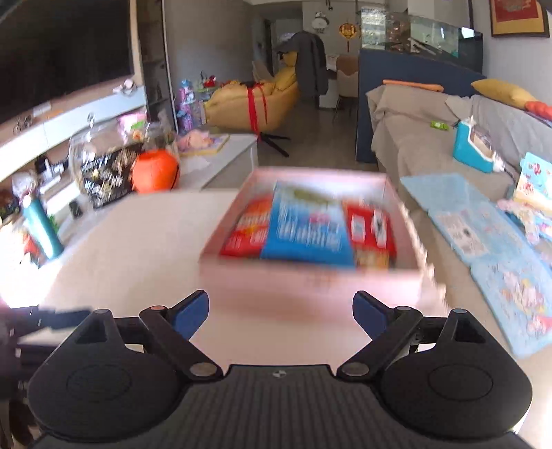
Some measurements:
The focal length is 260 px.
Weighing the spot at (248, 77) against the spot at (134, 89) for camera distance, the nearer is the spot at (134, 89).
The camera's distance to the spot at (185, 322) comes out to 0.1 m.
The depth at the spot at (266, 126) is 1.8 m.
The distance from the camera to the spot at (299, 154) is 2.1 m.
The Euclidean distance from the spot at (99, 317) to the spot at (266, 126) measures 1.9 m.
